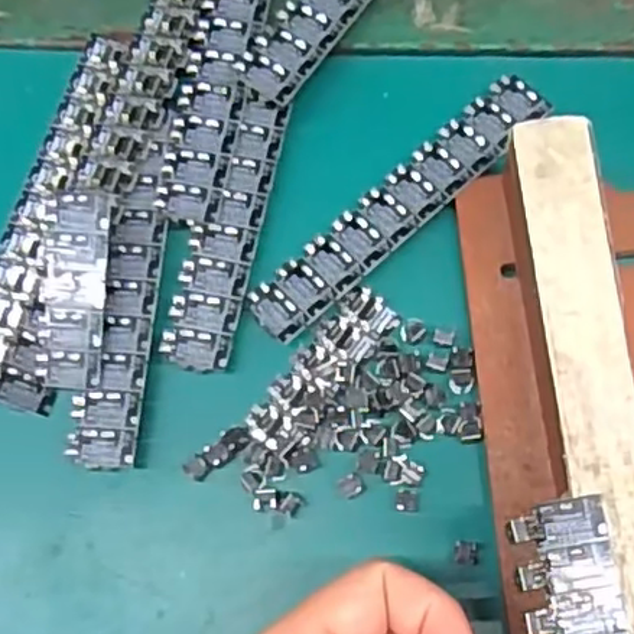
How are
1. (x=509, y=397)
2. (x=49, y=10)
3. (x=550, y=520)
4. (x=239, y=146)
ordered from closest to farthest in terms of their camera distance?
(x=550, y=520) → (x=509, y=397) → (x=239, y=146) → (x=49, y=10)

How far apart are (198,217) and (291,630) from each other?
125 mm

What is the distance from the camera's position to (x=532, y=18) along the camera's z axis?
274 millimetres

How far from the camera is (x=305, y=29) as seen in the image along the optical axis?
0.879 ft

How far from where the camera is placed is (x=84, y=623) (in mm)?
237

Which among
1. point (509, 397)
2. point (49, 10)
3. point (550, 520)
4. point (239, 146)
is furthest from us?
point (49, 10)

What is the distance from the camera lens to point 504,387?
237mm

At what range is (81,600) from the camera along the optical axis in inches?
9.40

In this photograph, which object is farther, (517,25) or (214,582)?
(517,25)

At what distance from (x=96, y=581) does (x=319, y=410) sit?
79 millimetres

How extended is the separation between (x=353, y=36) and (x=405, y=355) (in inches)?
4.15

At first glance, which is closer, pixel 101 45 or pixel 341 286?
pixel 341 286

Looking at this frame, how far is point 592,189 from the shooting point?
0.22 m

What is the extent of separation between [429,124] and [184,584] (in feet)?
0.52

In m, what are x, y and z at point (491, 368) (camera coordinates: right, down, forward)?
(0.050, 0.015, 0.239)

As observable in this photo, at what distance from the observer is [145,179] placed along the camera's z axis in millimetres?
264

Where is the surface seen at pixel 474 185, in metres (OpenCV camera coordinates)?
(0.047, -0.039, 0.254)

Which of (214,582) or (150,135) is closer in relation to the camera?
(214,582)

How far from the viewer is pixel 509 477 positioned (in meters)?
0.23

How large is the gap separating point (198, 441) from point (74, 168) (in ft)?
0.30

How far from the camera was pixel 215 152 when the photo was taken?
26.4cm

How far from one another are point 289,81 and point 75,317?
0.09 meters

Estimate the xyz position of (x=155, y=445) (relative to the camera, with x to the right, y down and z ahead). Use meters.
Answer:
(-0.046, 0.037, 0.245)
